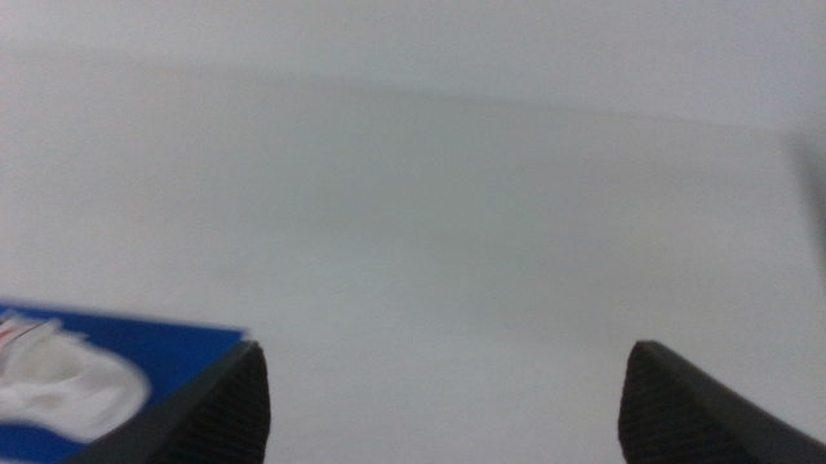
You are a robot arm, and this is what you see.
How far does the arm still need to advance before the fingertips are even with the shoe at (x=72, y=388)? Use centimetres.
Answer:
18.3 cm
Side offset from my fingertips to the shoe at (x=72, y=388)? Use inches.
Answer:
8.0 in left
